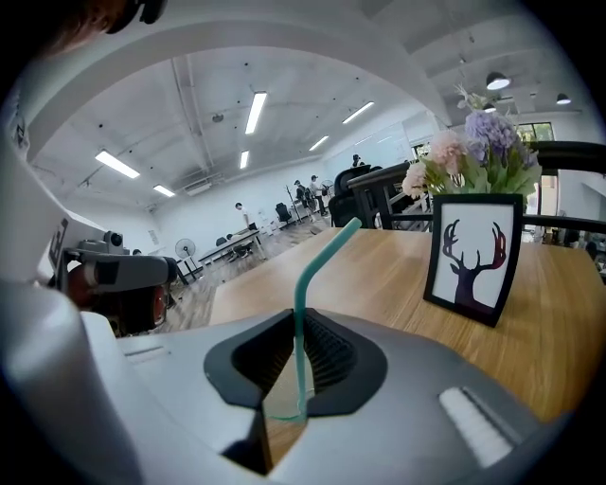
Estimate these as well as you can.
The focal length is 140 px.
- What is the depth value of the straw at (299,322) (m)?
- About 0.10m
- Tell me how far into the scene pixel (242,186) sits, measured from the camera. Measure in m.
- About 5.09m
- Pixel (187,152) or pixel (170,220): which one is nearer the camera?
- Pixel (187,152)
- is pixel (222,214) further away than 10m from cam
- No
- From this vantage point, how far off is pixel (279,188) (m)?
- About 5.52m
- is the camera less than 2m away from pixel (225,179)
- No
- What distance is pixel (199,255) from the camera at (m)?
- About 4.73m
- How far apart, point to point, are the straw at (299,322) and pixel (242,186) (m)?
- About 5.91m
